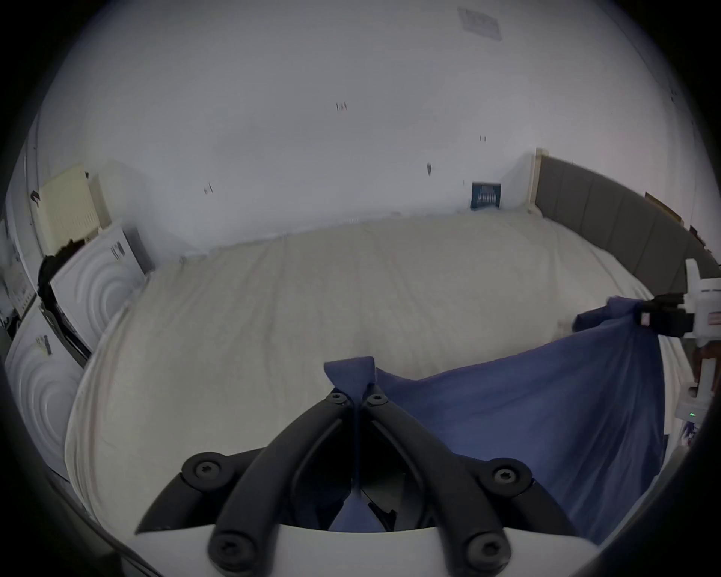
Operator: Checking: how far is pixel (360, 112) from my camera right now? (Unit: meters)
Robot: 0.642
Operator: Give the depth of pixel (255, 375) relative to the camera. (Unit: meters)
Robot: 0.315
Operator: Which of pixel (339, 307) and pixel (311, 103) is the camera farther from?
Robot: pixel (311, 103)
